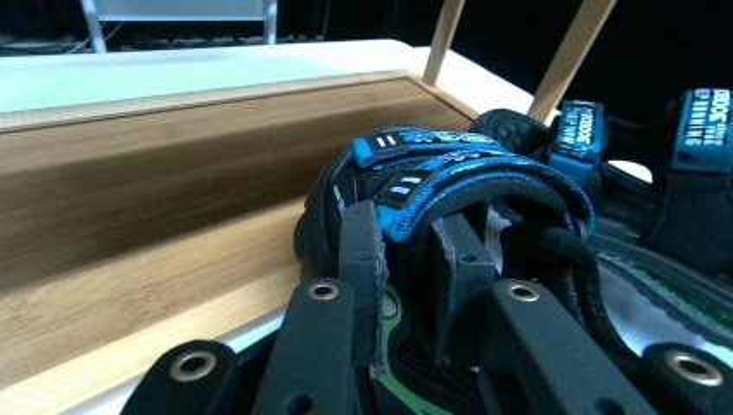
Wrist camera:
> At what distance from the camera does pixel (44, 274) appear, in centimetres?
17.9 cm
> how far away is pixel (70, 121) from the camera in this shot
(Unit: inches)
10.5 in
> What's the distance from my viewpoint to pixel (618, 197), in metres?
0.195 m
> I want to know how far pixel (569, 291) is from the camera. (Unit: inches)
3.8 in
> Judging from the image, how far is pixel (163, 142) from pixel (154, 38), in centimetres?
218.9 cm
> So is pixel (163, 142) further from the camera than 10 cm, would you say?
yes
